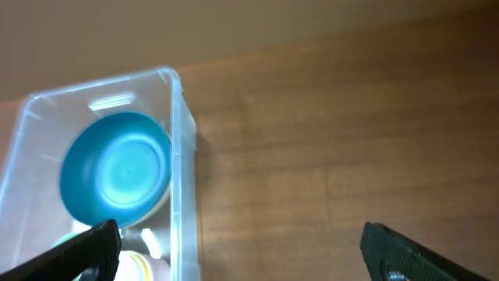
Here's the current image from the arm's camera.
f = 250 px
[request] How far should the end effector advance along its axis to be level with the blue bowl seen at (115, 171)? Measure in inches. Digits only.
[reply] 12.9
[request] left or right for the blue bowl seen at (115, 171)
[reply] left
